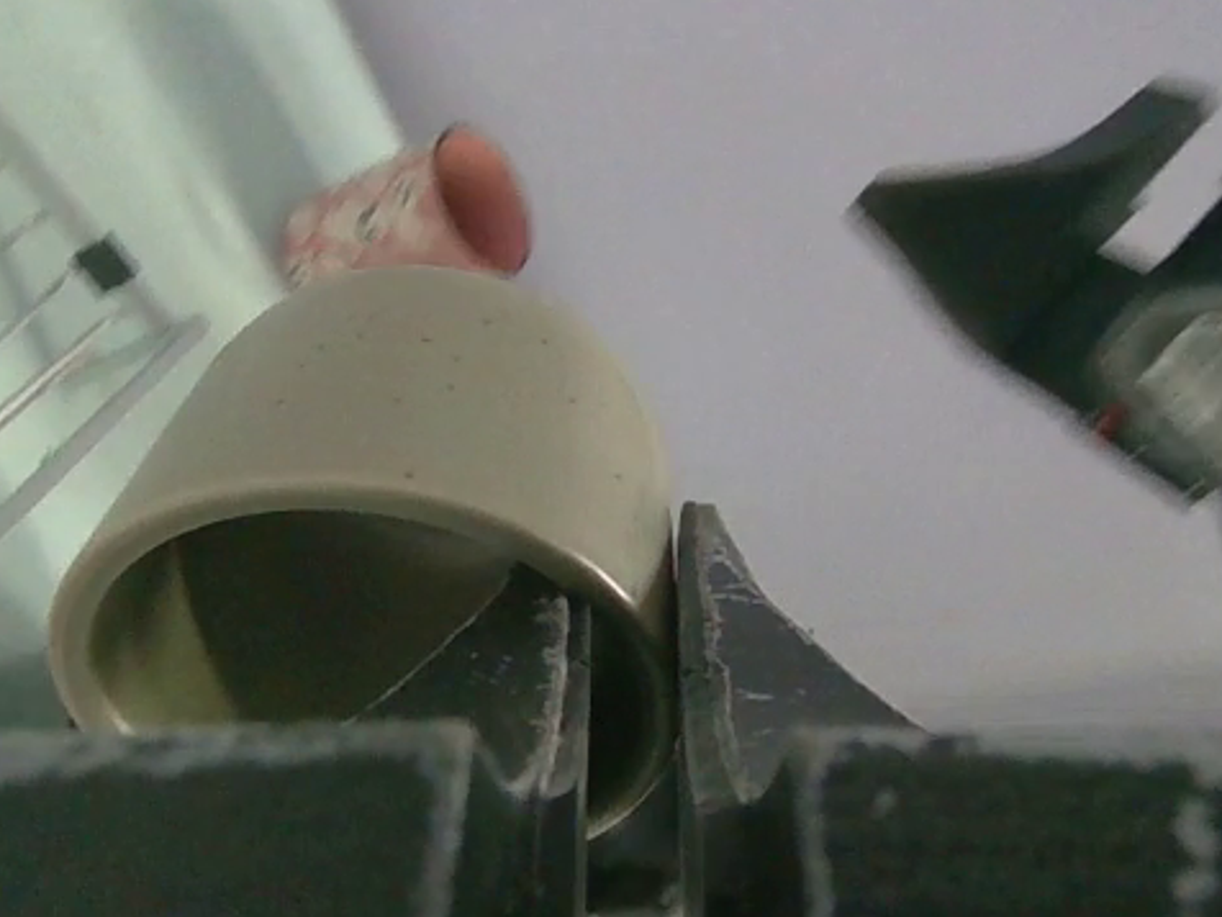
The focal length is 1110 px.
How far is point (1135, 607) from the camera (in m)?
0.810
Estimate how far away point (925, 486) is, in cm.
81.5
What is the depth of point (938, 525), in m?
0.826
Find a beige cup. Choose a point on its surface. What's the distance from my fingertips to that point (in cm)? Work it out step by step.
Where the fingertips would meet: pixel (654, 518), depth ≈ 14.9 cm
Beige cup: pixel (406, 448), depth ≈ 10.2 cm
Forward = object depth - fingertip depth = 10.2 - 14.9 = -4.7 cm
Right of the fingertips ≈ -2.2 cm
Down from the fingertips ≈ -1.2 cm
Distance = √(forward² + right² + down²) = √((-4.7)² + (-2.2)² + (-1.2)²) = 5.3 cm
